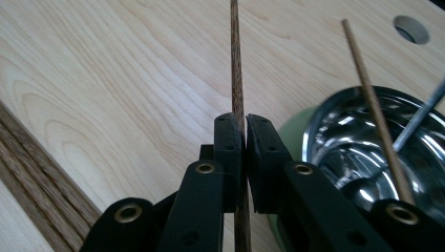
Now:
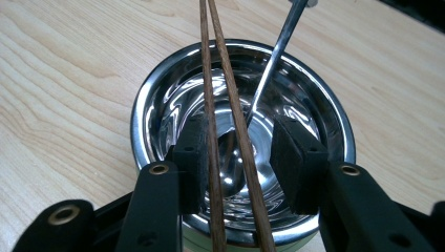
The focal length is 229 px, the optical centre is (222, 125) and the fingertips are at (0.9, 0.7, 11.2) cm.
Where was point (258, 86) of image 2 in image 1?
[396, 138]
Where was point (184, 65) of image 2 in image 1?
[341, 104]
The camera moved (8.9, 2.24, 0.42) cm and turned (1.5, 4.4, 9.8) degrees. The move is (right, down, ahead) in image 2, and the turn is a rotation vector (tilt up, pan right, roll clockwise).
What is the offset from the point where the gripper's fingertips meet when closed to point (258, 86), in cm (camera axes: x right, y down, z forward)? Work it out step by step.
Match in image 1: (396, 138)
Lens distortion: small
Corrected for the turn = (396, 138) rotated by (-1.5, -4.4, -9.8) degrees = (370, 116)
Parallax in x = 370 - 258 = 112 px
Pixels from centre = 370 - 222 = 148 px
Depth = (focal length * move right - pixels from centre * move ahead) / parallax = (229 * 8.9 - 148 * 0.42) / 112 = (2038.1 - 62.16) / 112 = 1975.94 / 112 = 17.6 cm
Right of the camera = (x - centre x) * depth / focal length = (258 - 222) * 17.6 / 229 = 2.8 cm
Down from the camera = (y - centre y) * depth / focal length = (86 - 125) * 17.6 / 229 = -3.0 cm
Offset = (right, down, depth) - fingertips = (2.8, -3.0, 17.6) - (0.9, 0.7, 11.2) = (1.9, -3.7, 6.4) cm
Would closing now pinch that exact spot? no
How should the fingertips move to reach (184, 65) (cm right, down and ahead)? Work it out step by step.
Match in image 1: (341, 104)
Lens distortion: small
Corrected for the turn = (341, 104) rotated by (-1.5, -4.4, -9.8) degrees = (315, 93)
Parallax in x = 315 - 184 = 131 px
Pixels from centre = 315 - 222 = 93 px
Depth = (focal length * move right - pixels from centre * move ahead) / parallax = (229 * 8.9 - 93 * 0.42) / 131 = (2038.1 - 39.06) / 131 = 1999.04 / 131 = 15.3 cm
Right of the camera = (x - centre x) * depth / focal length = (184 - 222) * 15.3 / 229 = -2.5 cm
Down from the camera = (y - centre y) * depth / focal length = (65 - 125) * 15.3 / 229 = -4.0 cm
Offset = (right, down, depth) - fingertips = (-2.5, -4.0, 15.3) - (0.9, 0.7, 11.2) = (-3.4, -4.7, 4.1) cm
Would closing now pinch that exact spot? no
